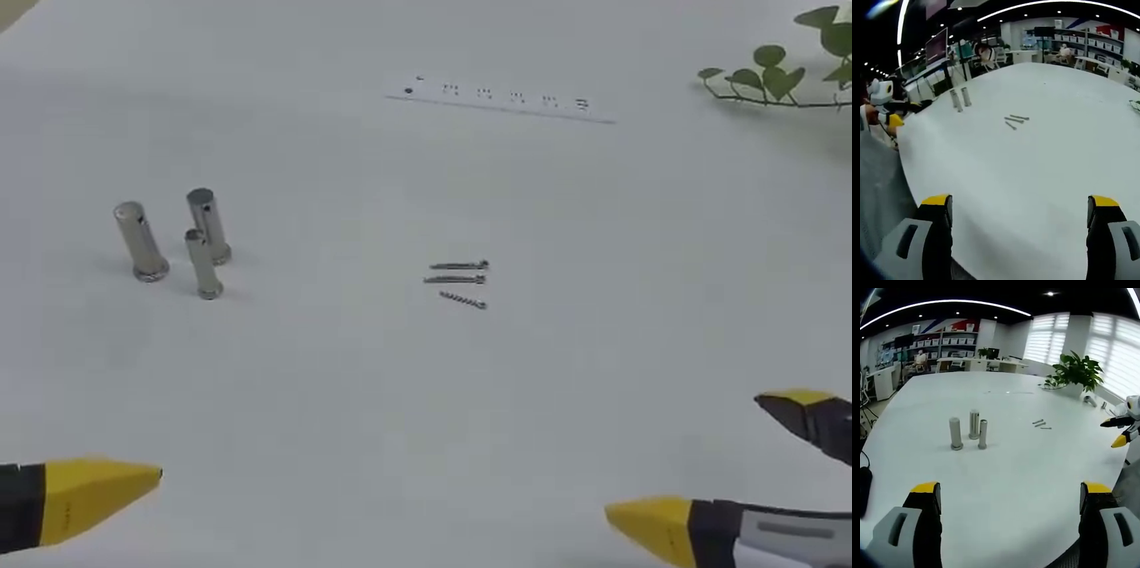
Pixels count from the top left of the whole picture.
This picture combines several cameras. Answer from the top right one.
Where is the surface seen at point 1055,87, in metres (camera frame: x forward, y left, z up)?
(0.431, -0.219, 0.214)

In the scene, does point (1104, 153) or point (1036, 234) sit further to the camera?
point (1104, 153)

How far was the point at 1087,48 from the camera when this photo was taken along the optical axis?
8.805 feet

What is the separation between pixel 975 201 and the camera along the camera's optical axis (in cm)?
16.6

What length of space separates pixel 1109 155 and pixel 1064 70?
30.42 inches

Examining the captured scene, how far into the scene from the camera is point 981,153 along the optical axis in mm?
237

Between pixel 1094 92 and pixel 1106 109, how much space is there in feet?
0.456

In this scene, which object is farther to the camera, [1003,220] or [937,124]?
[937,124]

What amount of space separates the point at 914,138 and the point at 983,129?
0.247 m

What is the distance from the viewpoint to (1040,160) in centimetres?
19.9

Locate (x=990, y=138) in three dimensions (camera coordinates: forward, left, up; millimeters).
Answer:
(264, 21, 4)

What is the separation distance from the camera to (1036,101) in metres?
0.356

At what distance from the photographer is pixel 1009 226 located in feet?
0.435

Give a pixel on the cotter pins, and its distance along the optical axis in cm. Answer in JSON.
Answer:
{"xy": [1016, 120], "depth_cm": 29.6}

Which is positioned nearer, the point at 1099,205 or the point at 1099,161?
the point at 1099,205

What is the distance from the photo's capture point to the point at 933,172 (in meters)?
0.221

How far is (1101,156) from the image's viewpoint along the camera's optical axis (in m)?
0.175

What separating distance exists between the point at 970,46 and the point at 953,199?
2091 millimetres
